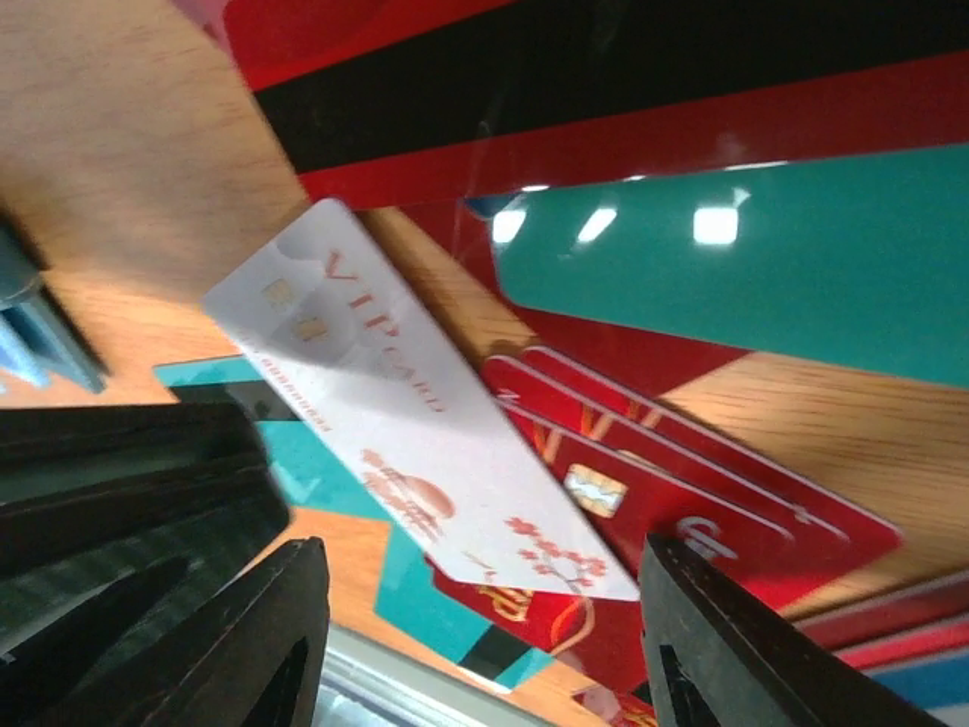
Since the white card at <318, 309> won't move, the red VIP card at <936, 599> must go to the left in the image to meet it.
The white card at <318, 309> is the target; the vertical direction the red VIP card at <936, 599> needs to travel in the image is up.
